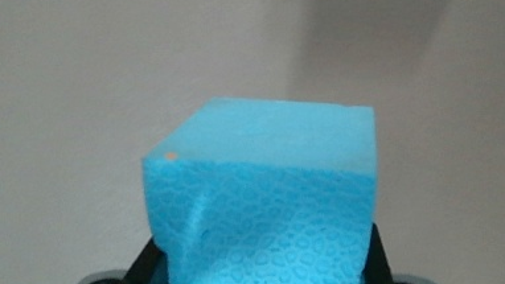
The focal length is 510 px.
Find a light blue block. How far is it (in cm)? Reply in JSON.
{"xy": [259, 189], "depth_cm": 12.6}
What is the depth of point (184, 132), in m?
0.149
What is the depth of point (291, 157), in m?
0.131
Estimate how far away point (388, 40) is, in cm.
28.0
